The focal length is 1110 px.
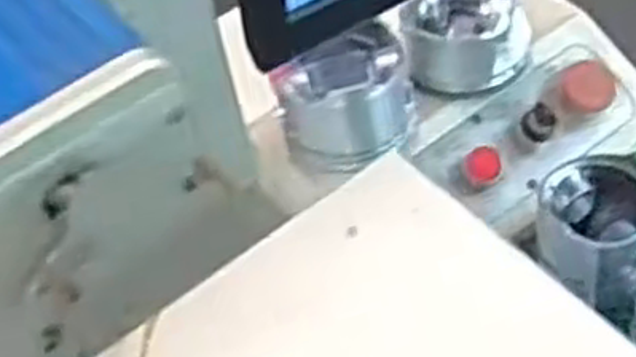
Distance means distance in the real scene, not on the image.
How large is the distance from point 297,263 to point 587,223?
20.54 inches

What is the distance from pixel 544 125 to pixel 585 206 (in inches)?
2.92

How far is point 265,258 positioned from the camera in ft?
0.79

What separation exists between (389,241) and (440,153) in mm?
538

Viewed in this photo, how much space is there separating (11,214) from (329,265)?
10.4cm

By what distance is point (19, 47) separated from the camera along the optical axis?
31.1cm

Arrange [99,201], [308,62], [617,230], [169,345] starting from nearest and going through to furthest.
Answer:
[169,345] < [99,201] < [617,230] < [308,62]

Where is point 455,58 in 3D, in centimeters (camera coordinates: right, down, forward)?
(9.4, -8.3, 76.1)

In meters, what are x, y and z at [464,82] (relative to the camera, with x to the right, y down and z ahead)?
(0.103, -0.068, 0.776)

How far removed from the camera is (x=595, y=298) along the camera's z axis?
0.72m

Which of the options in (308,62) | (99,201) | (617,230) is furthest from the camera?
(308,62)

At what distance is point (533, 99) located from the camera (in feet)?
2.55

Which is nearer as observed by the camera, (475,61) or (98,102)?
(98,102)

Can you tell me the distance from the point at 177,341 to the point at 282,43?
0.33 metres

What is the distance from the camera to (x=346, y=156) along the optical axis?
29.11 inches

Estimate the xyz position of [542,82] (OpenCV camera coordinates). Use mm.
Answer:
(160, -69, 783)

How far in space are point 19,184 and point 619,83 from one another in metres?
0.59

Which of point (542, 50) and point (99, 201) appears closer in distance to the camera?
point (99, 201)

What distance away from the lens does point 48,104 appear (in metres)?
0.29

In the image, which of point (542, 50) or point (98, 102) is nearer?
point (98, 102)

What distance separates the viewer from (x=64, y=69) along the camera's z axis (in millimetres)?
302

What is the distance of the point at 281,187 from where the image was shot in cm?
77.3

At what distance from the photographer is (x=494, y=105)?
786mm
